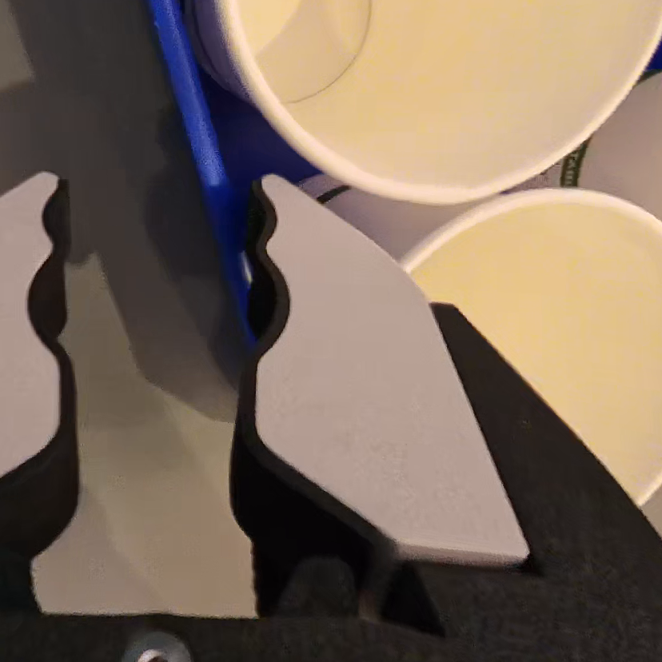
between the spot at pixel x=600, y=476 and the spot at pixel x=453, y=140 which is further from camera
=> The spot at pixel x=453, y=140
Is the spot at pixel x=144, y=462 at less than 54 centimetres from the camera?
=> Yes
What's the camera's distance to the spot at pixel x=424, y=229? Say it as you would aloud.
=> Fourteen centimetres
What distance separates the spot at pixel x=166, y=588 from the camera? Say it as you would aloud.
=> Twenty-eight centimetres
Which is the more distant of the spot at pixel x=157, y=371 and the spot at pixel x=402, y=237?
=> The spot at pixel x=157, y=371
what's the real distance the spot at pixel x=166, y=588 to the spot at pixel x=157, y=371
Say it as you would aloud.
=> Ten centimetres
Now find how far the spot at pixel x=424, y=229 is from the spot at pixel x=600, y=476. Say it as you would aloud.
=> Seven centimetres
